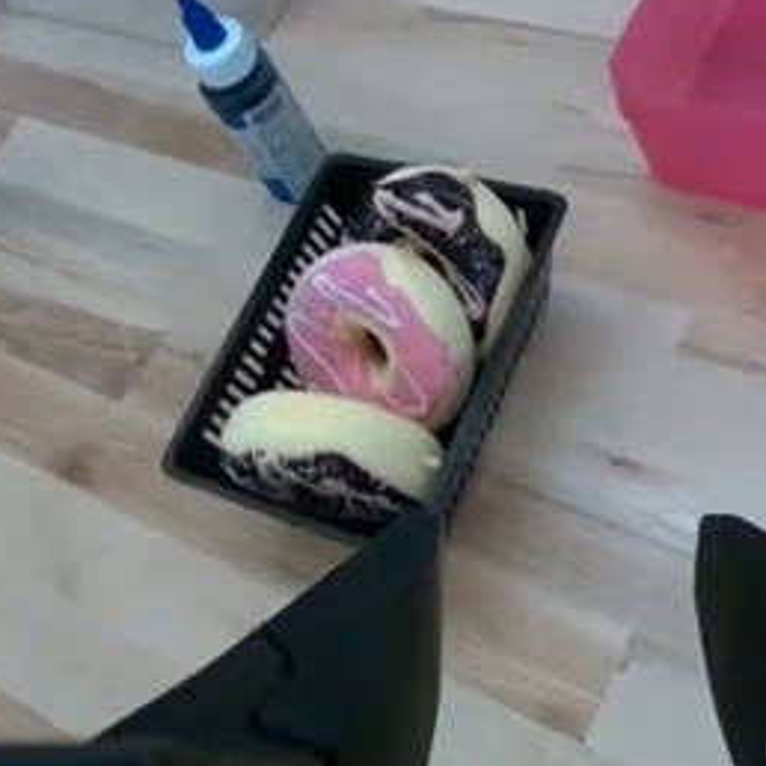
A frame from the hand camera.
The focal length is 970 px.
Horizontally in the photo, is the path from the black basket at x=253, y=369 to the chocolate-iced donut at x=437, y=215 to the right or to the left?
right

In the camera view, which way is the blue cap at x=206, y=31 from the pink-iced doughnut at x=378, y=328: left or right?
left

In this photo, would you say the chocolate doughnut at x=339, y=458 is down or up from the chocolate-iced donut at x=437, y=215?
down

